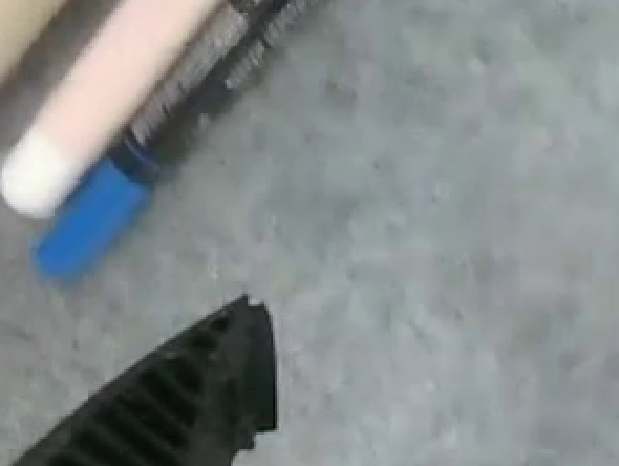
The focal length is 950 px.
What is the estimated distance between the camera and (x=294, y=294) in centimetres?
18.2

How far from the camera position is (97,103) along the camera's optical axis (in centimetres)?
16.1

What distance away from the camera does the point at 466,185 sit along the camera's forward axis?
174 millimetres

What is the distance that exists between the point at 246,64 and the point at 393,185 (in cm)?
3.5

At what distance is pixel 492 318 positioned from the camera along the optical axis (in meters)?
0.184

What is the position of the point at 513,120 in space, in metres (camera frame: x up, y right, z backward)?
(0.020, 0.036, -0.169)

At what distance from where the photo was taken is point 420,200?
175 mm

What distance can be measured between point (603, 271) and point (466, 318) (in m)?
0.027

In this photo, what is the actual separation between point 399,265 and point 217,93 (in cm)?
4.7

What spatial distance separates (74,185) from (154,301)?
0.091ft

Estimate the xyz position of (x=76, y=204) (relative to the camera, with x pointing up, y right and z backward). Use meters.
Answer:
(0.005, -0.041, -0.171)

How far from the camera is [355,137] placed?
0.170 metres

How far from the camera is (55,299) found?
0.183 metres

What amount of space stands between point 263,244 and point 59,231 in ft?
0.120

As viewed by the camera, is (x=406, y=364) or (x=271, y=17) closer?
(x=271, y=17)

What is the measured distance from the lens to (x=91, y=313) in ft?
0.605

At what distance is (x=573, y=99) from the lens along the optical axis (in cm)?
16.7

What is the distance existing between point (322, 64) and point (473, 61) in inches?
1.04

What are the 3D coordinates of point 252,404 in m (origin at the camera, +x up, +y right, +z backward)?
(-0.022, -0.007, -0.124)
